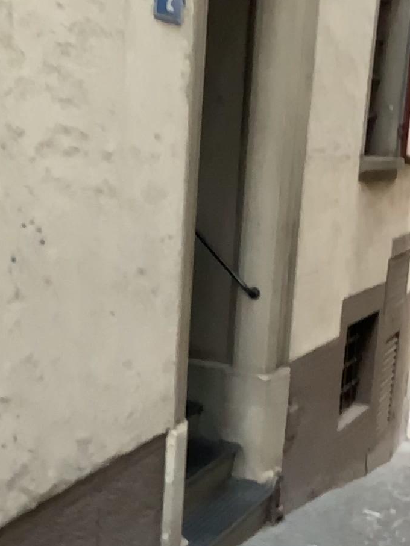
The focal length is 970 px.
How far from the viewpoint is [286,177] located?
4.90 meters

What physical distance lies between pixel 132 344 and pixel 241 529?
1.50 meters

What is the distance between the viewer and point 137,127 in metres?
3.28

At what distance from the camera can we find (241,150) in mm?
4924

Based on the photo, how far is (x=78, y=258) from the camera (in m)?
2.98

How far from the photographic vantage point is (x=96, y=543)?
3.32 meters

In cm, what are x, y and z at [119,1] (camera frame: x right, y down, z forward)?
(-27, -84, 307)

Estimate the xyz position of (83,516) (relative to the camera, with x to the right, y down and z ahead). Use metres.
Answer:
(-0.41, 0.82, 3.21)

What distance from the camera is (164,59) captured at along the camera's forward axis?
3.41 m

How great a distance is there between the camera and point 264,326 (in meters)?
5.01

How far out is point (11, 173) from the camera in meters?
2.60

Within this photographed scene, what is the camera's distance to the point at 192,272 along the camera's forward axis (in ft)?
16.2

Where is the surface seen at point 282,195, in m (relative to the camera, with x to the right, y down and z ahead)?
(0.38, -0.38, 4.91)
